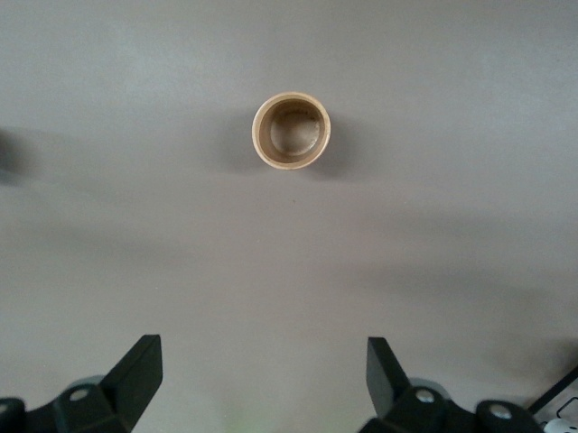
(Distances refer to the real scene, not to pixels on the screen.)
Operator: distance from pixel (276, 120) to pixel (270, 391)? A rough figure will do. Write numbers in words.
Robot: Four hundred forty-seven millimetres.
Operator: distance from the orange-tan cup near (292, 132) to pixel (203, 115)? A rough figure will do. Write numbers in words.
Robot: One hundred twenty-seven millimetres.
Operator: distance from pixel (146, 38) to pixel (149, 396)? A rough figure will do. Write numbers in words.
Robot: Four hundred seventy-six millimetres.
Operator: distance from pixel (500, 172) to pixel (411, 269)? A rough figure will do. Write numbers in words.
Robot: One hundred eighty-four millimetres.
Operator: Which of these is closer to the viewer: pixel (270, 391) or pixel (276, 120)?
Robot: Pixel (276, 120).
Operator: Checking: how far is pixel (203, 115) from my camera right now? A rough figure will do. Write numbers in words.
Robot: Four hundred eighty-eight millimetres.
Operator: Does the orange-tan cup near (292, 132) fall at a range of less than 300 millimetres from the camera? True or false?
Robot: False.
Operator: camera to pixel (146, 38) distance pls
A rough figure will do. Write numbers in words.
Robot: Four hundred sixty-seven millimetres.
